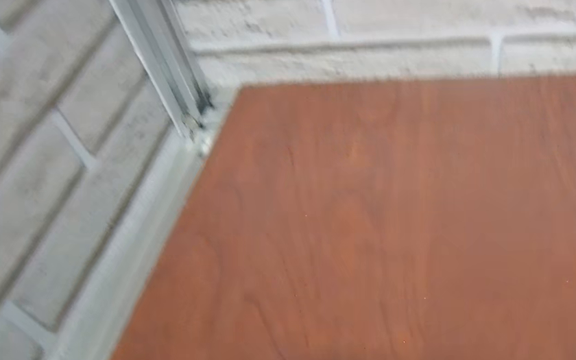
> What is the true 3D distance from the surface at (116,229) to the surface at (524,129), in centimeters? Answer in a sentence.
The distance from the surface at (116,229) to the surface at (524,129) is 33.1 cm.
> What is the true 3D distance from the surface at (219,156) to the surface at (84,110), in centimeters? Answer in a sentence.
The distance from the surface at (219,156) to the surface at (84,110) is 10.4 cm.
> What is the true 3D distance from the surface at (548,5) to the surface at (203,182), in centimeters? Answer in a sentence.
The distance from the surface at (548,5) to the surface at (203,182) is 30.3 cm.
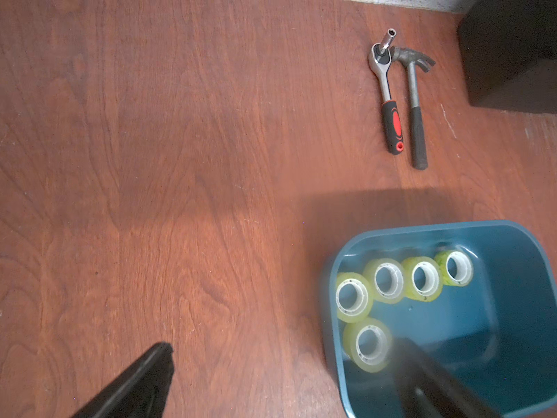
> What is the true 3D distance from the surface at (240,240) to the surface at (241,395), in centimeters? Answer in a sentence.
The distance from the surface at (240,240) to the surface at (241,395) is 14.4 cm.
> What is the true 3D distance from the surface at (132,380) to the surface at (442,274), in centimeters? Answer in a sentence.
The distance from the surface at (132,380) to the surface at (442,274) is 30.7 cm.
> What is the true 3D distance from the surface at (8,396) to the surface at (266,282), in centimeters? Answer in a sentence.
The distance from the surface at (8,396) to the surface at (266,282) is 23.8 cm.
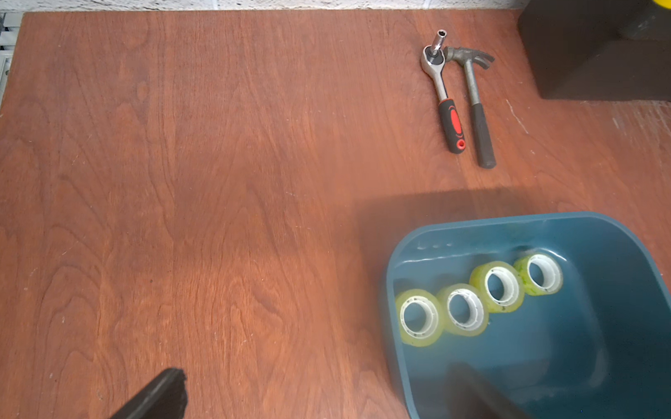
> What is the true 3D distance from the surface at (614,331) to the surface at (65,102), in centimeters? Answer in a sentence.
The distance from the surface at (614,331) to the surface at (65,102) is 63.0 cm.
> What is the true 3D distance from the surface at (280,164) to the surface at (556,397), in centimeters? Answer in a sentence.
The distance from the surface at (280,164) to the surface at (556,397) is 35.1 cm.
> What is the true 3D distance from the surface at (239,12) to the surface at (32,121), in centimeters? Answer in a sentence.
The distance from the surface at (239,12) to the surface at (32,121) is 27.8 cm.
